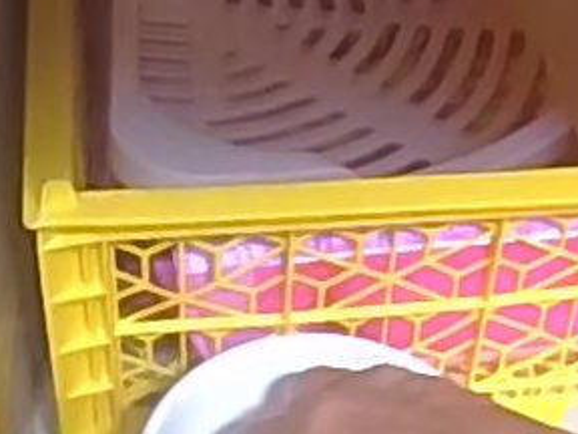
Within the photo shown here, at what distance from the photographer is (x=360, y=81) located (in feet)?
2.103

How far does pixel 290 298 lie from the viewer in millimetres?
453

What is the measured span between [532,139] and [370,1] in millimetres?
183

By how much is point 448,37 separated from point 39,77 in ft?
0.914

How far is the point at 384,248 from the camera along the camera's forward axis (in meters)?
0.448

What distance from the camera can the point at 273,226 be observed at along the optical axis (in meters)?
0.429

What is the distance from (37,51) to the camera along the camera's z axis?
47.5cm

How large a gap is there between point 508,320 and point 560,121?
0.110 meters

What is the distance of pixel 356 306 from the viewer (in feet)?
1.515

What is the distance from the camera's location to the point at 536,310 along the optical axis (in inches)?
18.93

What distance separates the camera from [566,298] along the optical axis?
0.480m

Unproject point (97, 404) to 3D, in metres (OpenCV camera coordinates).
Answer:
(-0.071, 0.069, 0.482)

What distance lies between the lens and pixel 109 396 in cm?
48.4

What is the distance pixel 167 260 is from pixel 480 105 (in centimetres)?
24.5

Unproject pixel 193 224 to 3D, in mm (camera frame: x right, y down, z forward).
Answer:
(-31, 2, 422)

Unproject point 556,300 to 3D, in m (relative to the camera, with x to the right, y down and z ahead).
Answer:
(0.099, 0.031, 0.480)
